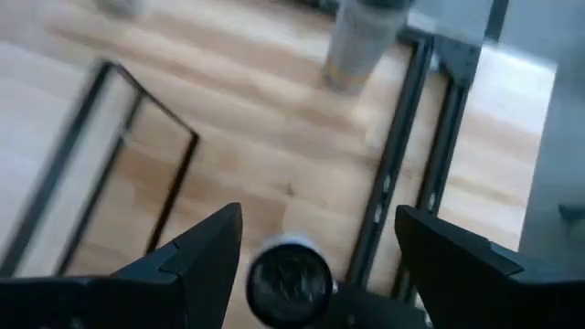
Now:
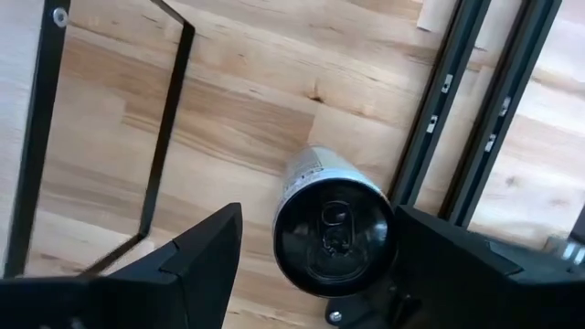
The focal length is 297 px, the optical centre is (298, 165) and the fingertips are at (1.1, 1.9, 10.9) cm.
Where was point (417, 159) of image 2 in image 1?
[367, 243]
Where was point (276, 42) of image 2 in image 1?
[261, 150]
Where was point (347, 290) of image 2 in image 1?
[296, 321]
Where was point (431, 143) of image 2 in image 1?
[378, 231]
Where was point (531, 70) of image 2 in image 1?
[447, 172]
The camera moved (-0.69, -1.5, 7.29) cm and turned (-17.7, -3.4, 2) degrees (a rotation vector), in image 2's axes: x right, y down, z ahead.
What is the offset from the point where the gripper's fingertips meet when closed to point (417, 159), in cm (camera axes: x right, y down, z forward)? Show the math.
In image 1: (367, 243)
Lens distortion: small
Without the rotation = (367, 243) rotated by (17.7, 3.4, -2) degrees = (385, 147)
Shift in x = 385 - 417 = -32 px
Pixels from centre = 385 - 298 = 87 px
Depth = (focal length × move right - pixels from centre × move ahead) / shift = (297 × (-0.69) - 87 × 7.29) / (-32) = (-204.93 - 634.23) / (-32) = -839.16 / (-32) = 26.2 cm
Right of the camera = (x - centre x) × depth / focal length = (417 - 298) × 26.2 / 297 = 10.5 cm
Down from the camera = (y - centre y) × depth / focal length = (159 - 165) × 26.2 / 297 = -0.5 cm
Offset = (right, down, depth) - fingertips = (10.5, -0.5, 26.2) - (1.1, 1.9, 10.9) = (9.4, -2.4, 15.3) cm
Would closing now pinch that exact spot? no
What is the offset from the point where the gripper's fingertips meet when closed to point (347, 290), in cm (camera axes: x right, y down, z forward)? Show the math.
In image 1: (296, 321)
Lens distortion: small
Without the rotation = (296, 321) rotated by (17.7, 3.4, -2) degrees = (316, 217)
Shift in y = 217 - 290 = -73 px
Pixels from centre = 217 - 165 = 52 px
Depth = (focal length × move down - pixels from centre × move ahead) / shift = (297 × (-1.5) - 52 × 7.29) / (-73) = (-445.5 - 379.08) / (-73) = -824.58 / (-73) = 11.3 cm
Right of the camera = (x - centre x) × depth / focal length = (347 - 298) × 11.3 / 297 = 1.9 cm
Down from the camera = (y - centre y) × depth / focal length = (290 - 165) × 11.3 / 297 = 4.8 cm
Offset = (right, down, depth) - fingertips = (1.9, 4.8, 11.3) - (1.1, 1.9, 10.9) = (0.8, 2.9, 0.4) cm
Would closing now pinch that exact spot? no
